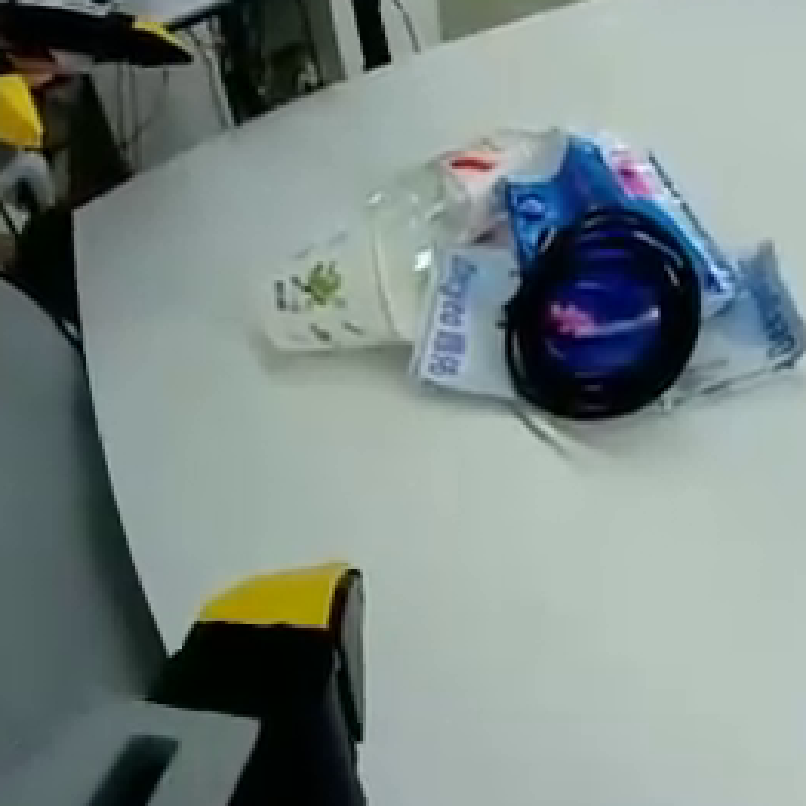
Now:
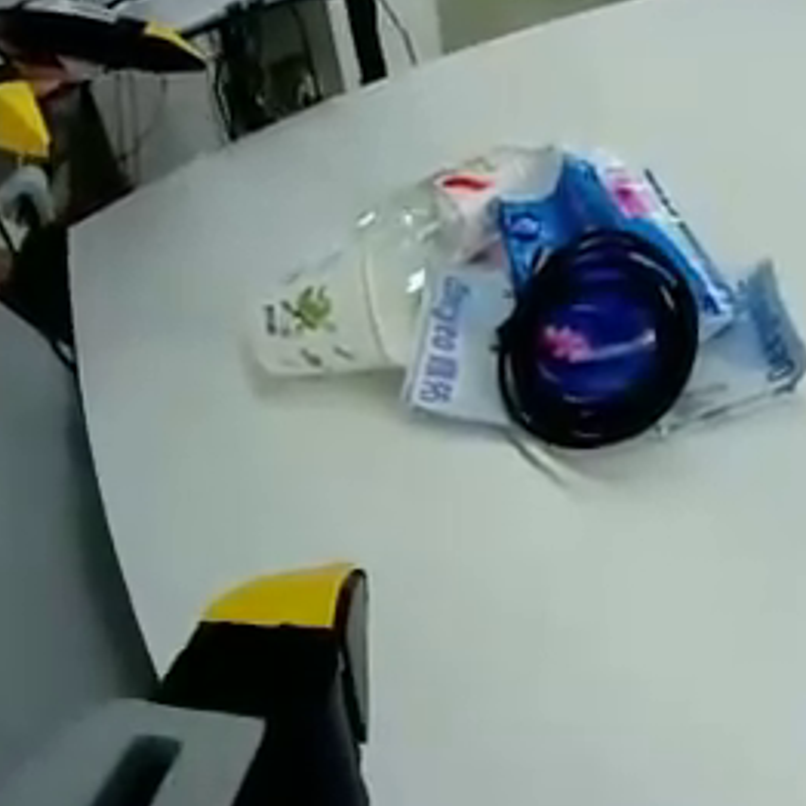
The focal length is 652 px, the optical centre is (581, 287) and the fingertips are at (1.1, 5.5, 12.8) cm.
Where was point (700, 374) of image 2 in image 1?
[702, 350]
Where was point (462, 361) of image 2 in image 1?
[470, 336]
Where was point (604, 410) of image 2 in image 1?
[609, 385]
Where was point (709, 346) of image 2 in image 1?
[711, 323]
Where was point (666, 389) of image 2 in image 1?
[669, 365]
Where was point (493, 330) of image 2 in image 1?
[500, 307]
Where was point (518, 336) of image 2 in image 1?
[524, 313]
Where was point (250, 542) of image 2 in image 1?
[259, 517]
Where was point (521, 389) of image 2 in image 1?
[528, 364]
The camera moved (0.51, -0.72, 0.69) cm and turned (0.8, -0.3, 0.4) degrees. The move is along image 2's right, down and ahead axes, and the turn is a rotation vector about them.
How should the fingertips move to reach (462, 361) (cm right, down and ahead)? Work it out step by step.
Match in image 1: (470, 336)
Lens distortion: small
Corrected for the turn = (470, 336) rotated by (-0.8, 0.3, -0.4) degrees = (474, 346)
Disparity in y = 346 - 361 = -15 px
Pixels from centre = 346 - 287 = 59 px
Depth = (focal length × move down - pixels from centre × move ahead) / disparity = (652 × (-0.72) - 59 × 0.69) / (-15) = (-469.44 - 40.71) / (-15) = -510.15 / (-15) = 34.0 cm
Right of the camera = (x - centre x) × depth / focal length = (462 - 581) × 34.0 / 652 = -6.2 cm
Down from the camera = (y - centre y) × depth / focal length = (361 - 287) × 34.0 / 652 = 3.9 cm
Offset = (right, down, depth) - fingertips = (-6.2, 3.9, 34.0) - (1.1, 5.5, 12.8) = (-7.3, -1.6, 21.2) cm
Would the fingertips close on that exact spot? no
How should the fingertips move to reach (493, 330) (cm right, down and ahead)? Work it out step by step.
Match in image 1: (500, 307)
Lens distortion: too large to triangulate
Depth by eye ≈ 36.6 cm
Right of the camera = (x - centre x) × depth / focal length = (493 - 581) × 36.6 / 652 = -4.9 cm
Down from the camera = (y - centre y) × depth / focal length = (330 - 287) × 36.6 / 652 = 2.4 cm
Offset = (right, down, depth) - fingertips = (-4.9, 2.4, 36.6) - (1.1, 5.5, 12.8) = (-6.0, -3.1, 23.8) cm
Would the fingertips close on that exact spot? no
